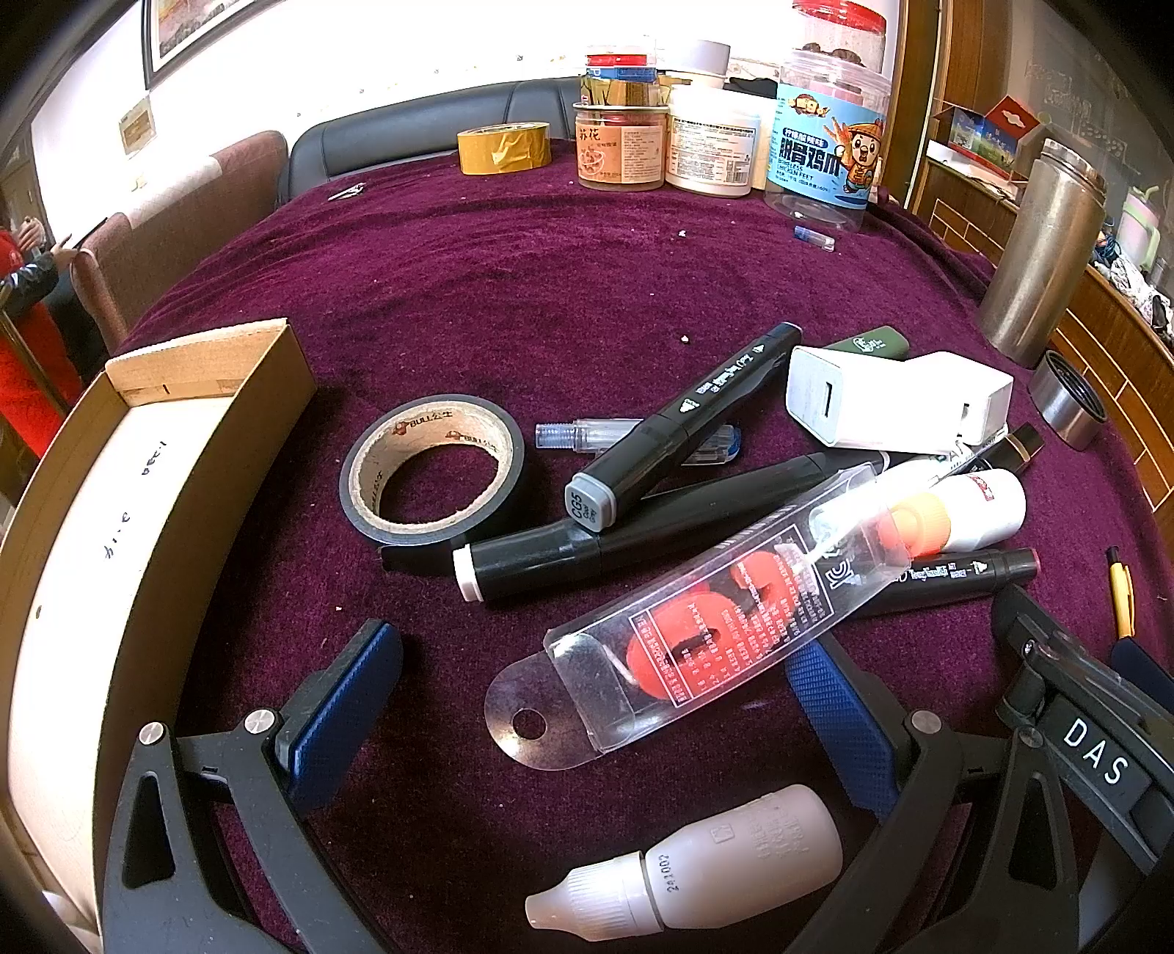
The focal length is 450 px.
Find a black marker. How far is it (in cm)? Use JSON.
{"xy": [625, 472], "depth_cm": 10.7}
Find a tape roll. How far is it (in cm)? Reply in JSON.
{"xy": [442, 419], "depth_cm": 14.0}
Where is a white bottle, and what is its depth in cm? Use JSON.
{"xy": [731, 866], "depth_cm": 5.8}
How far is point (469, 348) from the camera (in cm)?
18.3
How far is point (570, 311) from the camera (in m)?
0.199
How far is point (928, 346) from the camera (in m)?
0.200
